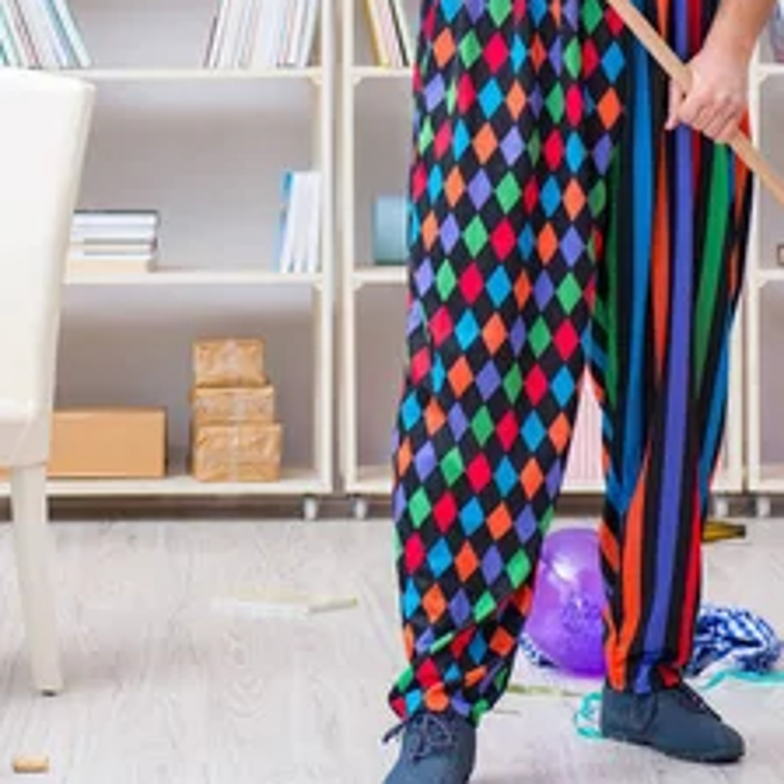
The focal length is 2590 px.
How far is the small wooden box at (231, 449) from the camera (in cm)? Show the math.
Opposite edges: (191, 453), (282, 453)
Actual span ≈ 16.2 cm
Apparent span = 282 - 191 = 91 px
Depth = focal length * actual span / apparent span = 2590 * 16.2 / 91 = 461.1 cm
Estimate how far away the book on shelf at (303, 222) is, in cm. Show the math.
Opposite edges: (301, 170), (298, 275)
Actual span ≈ 18.8 cm
Apparent span = sqrt((301 - 298)^2 + (275 - 170)^2) = 105 px
Depth = focal length * actual span / apparent span = 2590 * 18.8 / 105 = 463.7 cm
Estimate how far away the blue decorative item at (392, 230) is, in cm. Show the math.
Opposite edges: (389, 195), (389, 267)
Actual span ≈ 13.0 cm
Apparent span = 267 - 195 = 72 px
Depth = focal length * actual span / apparent span = 2590 * 13.0 / 72 = 467.6 cm
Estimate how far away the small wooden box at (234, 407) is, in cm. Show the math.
Opposite edges: (192, 408), (275, 403)
Actual span ≈ 15.0 cm
Apparent span = sqrt((275 - 192)^2 + (408 - 403)^2) = 83 px
Depth = focal length * actual span / apparent span = 2590 * 15.0 / 83 = 468.1 cm
